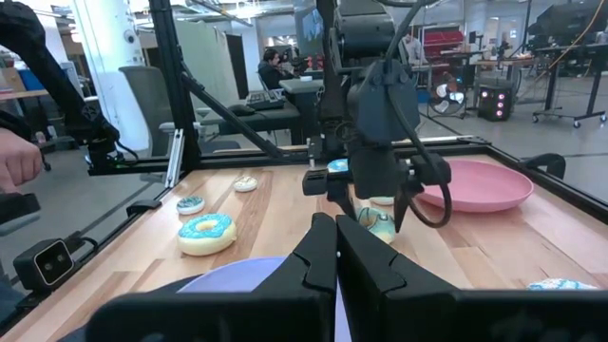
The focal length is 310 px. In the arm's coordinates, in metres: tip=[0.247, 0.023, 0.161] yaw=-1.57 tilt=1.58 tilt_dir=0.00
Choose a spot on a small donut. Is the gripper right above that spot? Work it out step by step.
Small donut: at (207, 233)
Where the gripper would land: below the image
Error right in the image ~ -0.146 m
Error up in the image ~ 0.270 m
Image right, in the arm's axes = (cos(yaw), sin(yaw)) = (cos(-1.57), sin(-1.57)) = (0.001, -1.000)
Image up, in the arm's axes = (-sin(yaw), cos(yaw)) = (1.000, 0.001)
Move = error right * image right + error up * image up = -0.146 * (0.001, -1.000) + 0.270 * (1.000, 0.001) = (0.270, 0.146) m
Goal = tip + move = (0.247, 0.023) + (0.270, 0.146) = (0.517, 0.169) m
Distance to move = sqrt(0.270**2 + 0.146**2) = 0.307 m
Lined up (within 0.02 m)? 0.307 >= 0.02, so no
